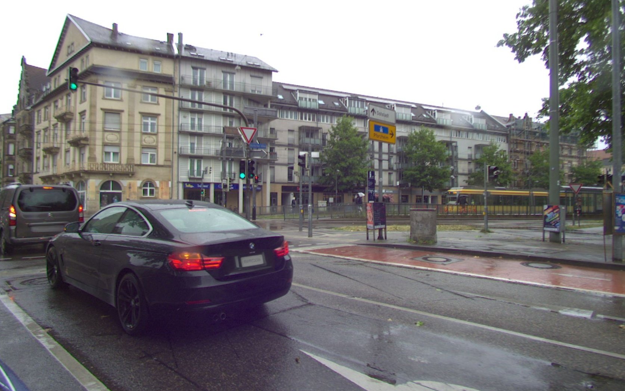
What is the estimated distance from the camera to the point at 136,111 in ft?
138

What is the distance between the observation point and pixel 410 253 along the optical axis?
10.9 m

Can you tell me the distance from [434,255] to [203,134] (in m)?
40.1

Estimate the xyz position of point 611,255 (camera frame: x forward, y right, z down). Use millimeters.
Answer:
(9979, 7772, 1508)

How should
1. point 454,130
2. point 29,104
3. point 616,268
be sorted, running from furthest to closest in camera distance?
point 454,130
point 29,104
point 616,268

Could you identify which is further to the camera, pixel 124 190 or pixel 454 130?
pixel 454 130

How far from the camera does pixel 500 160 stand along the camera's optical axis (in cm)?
6651

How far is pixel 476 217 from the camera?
35471mm

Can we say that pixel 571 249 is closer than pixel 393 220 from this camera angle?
Yes

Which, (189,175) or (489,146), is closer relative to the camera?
(189,175)

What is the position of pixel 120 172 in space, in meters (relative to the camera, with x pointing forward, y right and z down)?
(41.05, -21.60, -2.52)

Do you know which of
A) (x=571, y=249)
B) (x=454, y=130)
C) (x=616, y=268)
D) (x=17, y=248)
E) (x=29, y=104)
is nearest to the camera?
(x=616, y=268)

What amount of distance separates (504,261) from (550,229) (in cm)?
507

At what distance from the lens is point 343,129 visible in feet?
175

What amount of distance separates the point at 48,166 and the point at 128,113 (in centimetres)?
1782

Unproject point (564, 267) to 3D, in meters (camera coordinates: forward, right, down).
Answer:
(8.56, 5.65, 1.57)

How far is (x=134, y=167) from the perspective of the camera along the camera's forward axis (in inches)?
1641

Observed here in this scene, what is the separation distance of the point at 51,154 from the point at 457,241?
179ft

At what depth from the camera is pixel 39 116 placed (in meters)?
54.0

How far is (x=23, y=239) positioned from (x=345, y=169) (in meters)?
43.1

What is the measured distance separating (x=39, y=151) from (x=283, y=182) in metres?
36.0

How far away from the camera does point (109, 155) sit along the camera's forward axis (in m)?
41.5

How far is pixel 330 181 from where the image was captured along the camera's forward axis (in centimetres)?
5137
